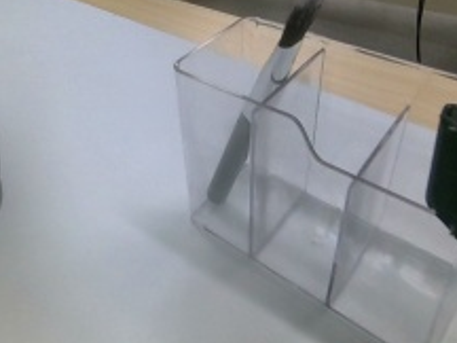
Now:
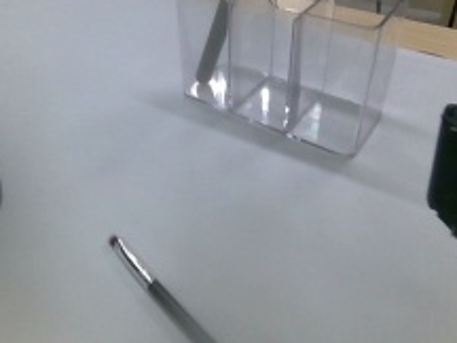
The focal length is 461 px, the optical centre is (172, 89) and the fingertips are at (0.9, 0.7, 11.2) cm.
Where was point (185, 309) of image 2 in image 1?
out of view
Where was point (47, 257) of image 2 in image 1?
out of view
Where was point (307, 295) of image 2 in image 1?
out of view
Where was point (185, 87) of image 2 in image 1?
[192, 211]
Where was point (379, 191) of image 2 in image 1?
out of view
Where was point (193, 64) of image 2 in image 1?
[202, 189]
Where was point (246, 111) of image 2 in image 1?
[273, 257]
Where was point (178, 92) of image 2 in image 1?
[184, 214]
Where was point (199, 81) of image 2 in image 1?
[212, 201]
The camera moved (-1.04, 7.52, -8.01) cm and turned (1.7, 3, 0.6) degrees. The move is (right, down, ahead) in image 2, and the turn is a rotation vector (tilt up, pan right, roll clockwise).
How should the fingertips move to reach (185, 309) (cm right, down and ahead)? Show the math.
Same point in image 1: out of view, so can't triangulate
Depth: about 19.6 cm
Right of the camera = (x - centre x) * depth / focal length = (185 - 172) * 19.6 / 461 = 0.6 cm
Down from the camera = (y - centre y) * depth / focal length = (309 - 89) * 19.6 / 461 = 9.4 cm
Offset = (right, down, depth) - fingertips = (0.6, 9.4, 19.6) - (0.9, 0.7, 11.2) = (-0.3, 8.7, 8.4) cm
Between the fingers? no
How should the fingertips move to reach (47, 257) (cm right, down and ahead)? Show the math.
Same point in image 1: out of view, so can't triangulate
Depth: about 22.6 cm
Right of the camera = (x - centre x) * depth / focal length = (47 - 172) * 22.6 / 461 = -6.1 cm
Down from the camera = (y - centre y) * depth / focal length = (257 - 89) * 22.6 / 461 = 8.2 cm
Offset = (right, down, depth) - fingertips = (-6.1, 8.2, 22.6) - (0.9, 0.7, 11.2) = (-7.0, 7.5, 11.4) cm
Between the fingers? no
